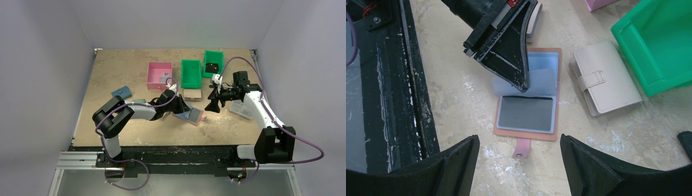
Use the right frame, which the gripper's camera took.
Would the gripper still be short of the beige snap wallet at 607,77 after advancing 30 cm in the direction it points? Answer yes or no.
No
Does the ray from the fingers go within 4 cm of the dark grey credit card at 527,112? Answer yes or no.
No
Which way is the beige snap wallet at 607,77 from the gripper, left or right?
Right
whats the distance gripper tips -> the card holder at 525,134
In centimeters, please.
About 14.9 cm
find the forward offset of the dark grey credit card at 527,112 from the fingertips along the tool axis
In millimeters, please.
About 125 mm
